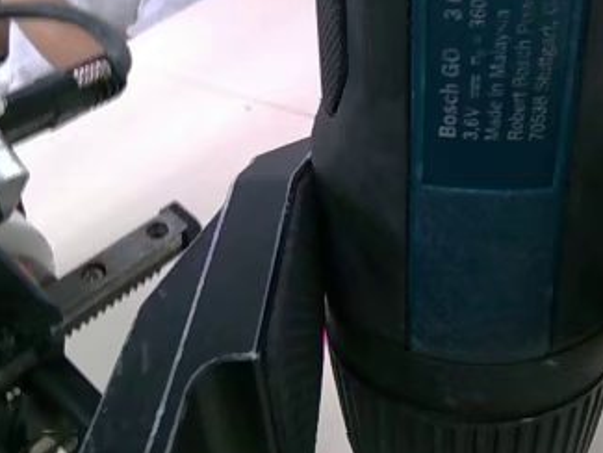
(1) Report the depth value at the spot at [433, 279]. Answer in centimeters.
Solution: Roughly 7.4 cm.
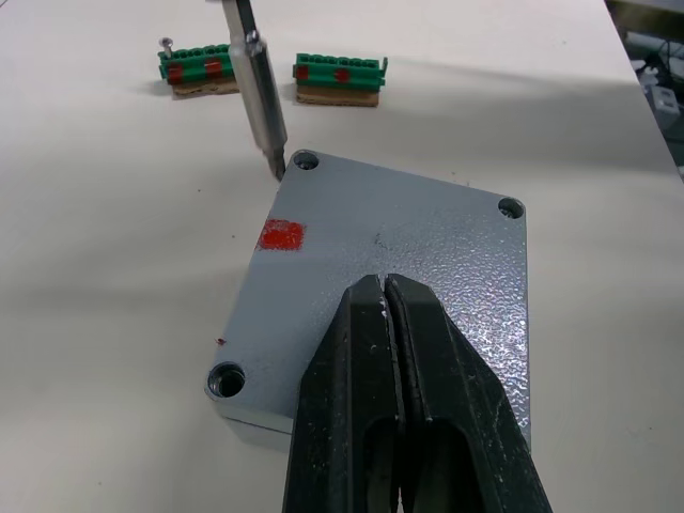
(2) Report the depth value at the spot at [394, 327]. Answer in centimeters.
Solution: Roughly 8.2 cm.
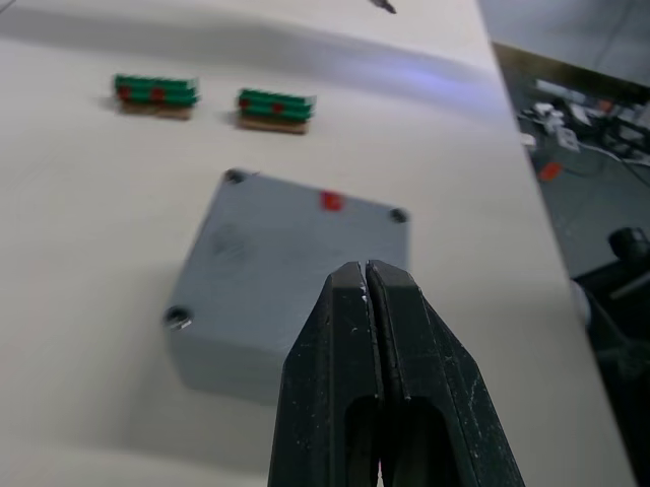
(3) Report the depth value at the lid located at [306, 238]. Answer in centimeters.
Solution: Roughly 13.8 cm.
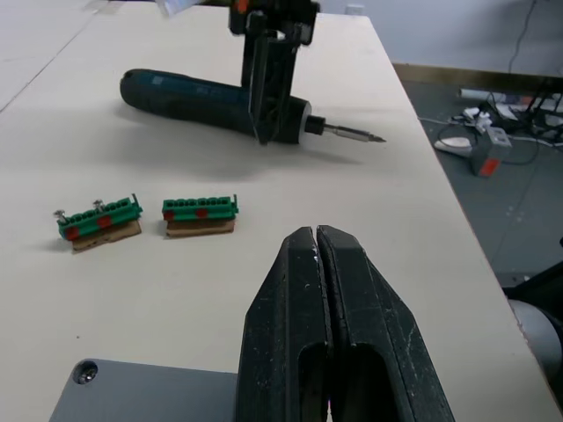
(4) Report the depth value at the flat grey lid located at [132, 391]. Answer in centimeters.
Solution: Roughly 9.9 cm.
